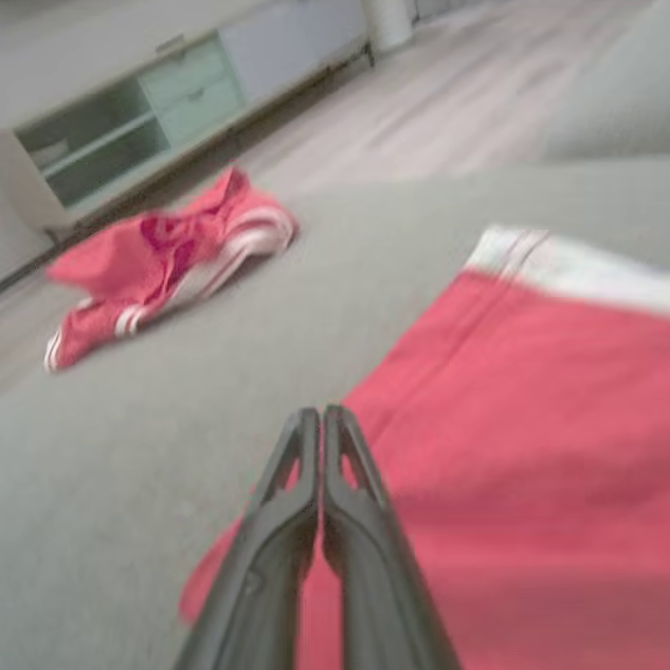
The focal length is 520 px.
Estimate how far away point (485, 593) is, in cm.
10.8
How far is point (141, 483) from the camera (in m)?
0.25
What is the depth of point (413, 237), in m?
0.33
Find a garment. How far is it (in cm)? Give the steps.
Pixel: (160, 258)
Opposite edges: (132, 217), (177, 307)
Size in pixels = √((177 - 132)² + (307 - 217)²) = 101 px
True size ≈ 7.5 cm
Distance = focal length × true size / size in pixels = 520 × 7.5 / 101 = 38.6 cm
